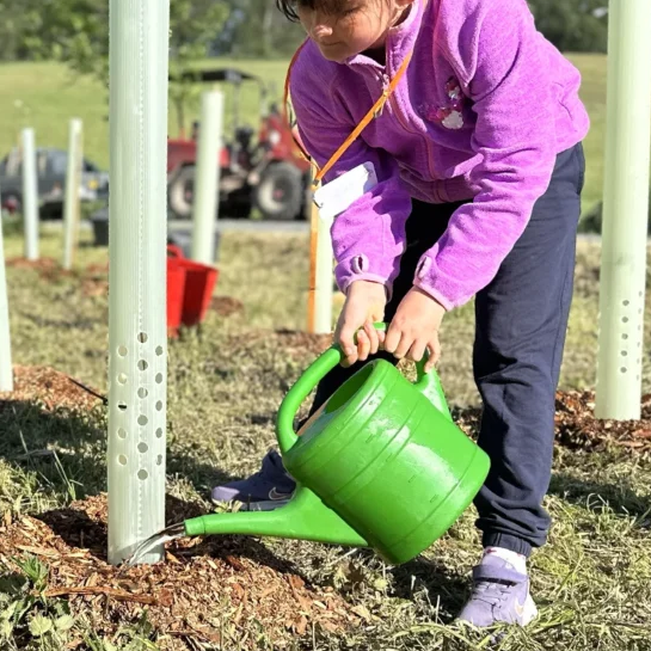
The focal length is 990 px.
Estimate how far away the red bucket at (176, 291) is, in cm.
492.2
